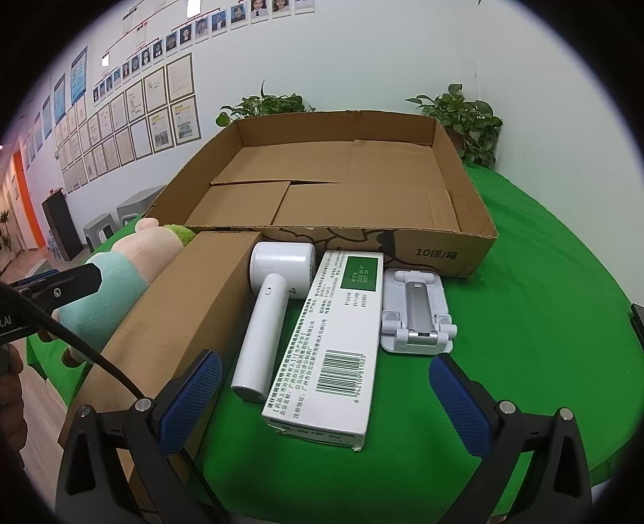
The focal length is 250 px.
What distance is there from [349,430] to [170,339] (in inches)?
4.91

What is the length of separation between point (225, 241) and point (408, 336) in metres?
0.184

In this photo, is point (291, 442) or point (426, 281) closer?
point (291, 442)

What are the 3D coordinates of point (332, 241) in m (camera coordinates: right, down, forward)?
(0.015, -0.035, 0.226)

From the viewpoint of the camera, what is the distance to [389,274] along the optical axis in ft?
0.753

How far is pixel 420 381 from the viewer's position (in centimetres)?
16.8

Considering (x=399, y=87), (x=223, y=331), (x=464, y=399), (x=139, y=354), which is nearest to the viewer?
(x=464, y=399)

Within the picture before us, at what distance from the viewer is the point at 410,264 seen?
22.9cm

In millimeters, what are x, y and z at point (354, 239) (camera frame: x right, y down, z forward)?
(35, -37, 219)

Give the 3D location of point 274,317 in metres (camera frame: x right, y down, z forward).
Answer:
(-0.032, 0.029, 0.190)

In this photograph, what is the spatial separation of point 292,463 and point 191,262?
0.183 m

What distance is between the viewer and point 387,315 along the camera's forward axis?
189mm

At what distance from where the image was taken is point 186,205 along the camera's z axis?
327 millimetres

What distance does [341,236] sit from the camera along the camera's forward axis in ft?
0.721

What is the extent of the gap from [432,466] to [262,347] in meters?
0.147

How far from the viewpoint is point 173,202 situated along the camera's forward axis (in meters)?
0.299

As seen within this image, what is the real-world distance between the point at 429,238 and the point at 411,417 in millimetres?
148

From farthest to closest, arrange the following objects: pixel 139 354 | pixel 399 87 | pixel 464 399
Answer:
pixel 399 87 > pixel 139 354 > pixel 464 399

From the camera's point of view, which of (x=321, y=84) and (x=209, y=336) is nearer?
(x=209, y=336)

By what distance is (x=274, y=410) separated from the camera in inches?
4.95

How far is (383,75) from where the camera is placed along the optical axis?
3.371 feet
